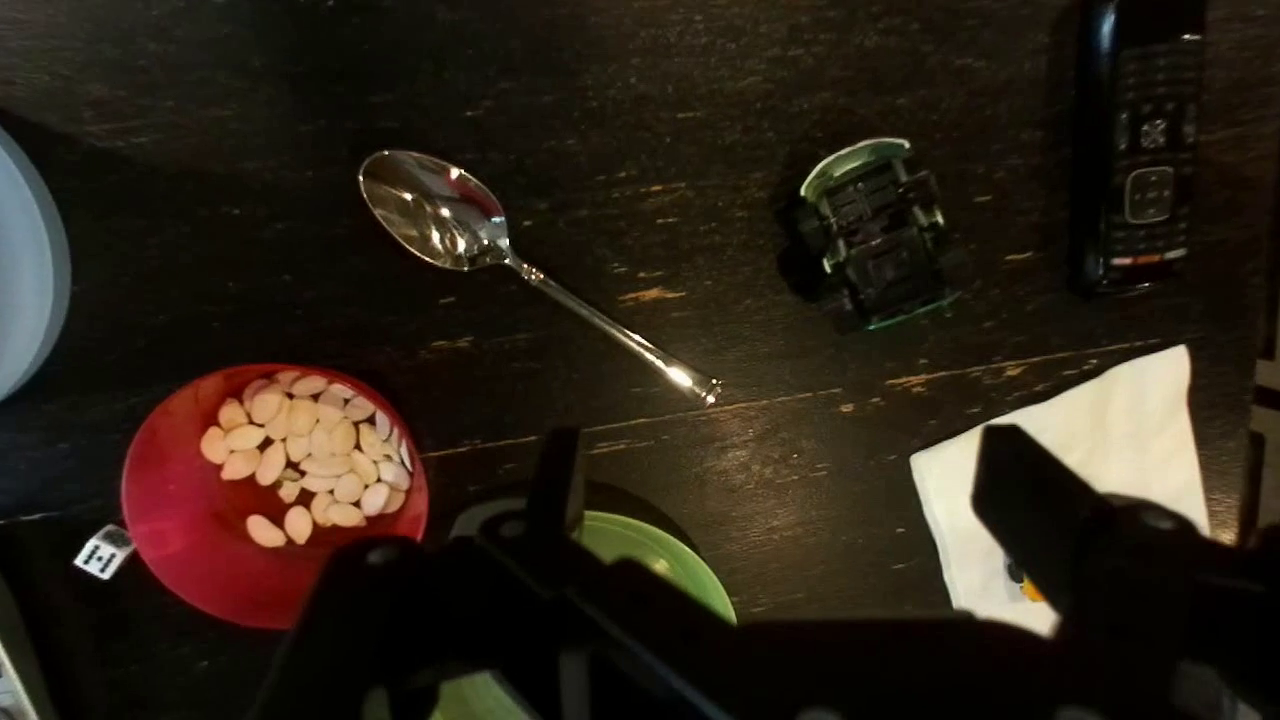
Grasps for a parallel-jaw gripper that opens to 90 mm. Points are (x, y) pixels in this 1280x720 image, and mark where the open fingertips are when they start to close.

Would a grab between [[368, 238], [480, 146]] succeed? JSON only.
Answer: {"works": true}

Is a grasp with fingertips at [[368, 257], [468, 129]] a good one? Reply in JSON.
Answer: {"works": true}

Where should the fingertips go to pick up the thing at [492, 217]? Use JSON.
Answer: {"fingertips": [[411, 268], [475, 156]]}

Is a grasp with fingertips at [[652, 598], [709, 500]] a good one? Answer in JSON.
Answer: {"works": true}

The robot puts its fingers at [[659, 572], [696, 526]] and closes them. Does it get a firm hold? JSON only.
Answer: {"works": true}

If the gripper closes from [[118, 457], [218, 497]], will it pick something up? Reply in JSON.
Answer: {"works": true}

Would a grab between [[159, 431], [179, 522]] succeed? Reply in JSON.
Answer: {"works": false, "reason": "too_narrow"}

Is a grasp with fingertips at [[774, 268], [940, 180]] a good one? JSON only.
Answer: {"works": true}

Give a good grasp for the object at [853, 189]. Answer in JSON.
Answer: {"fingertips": [[776, 281], [950, 208]]}

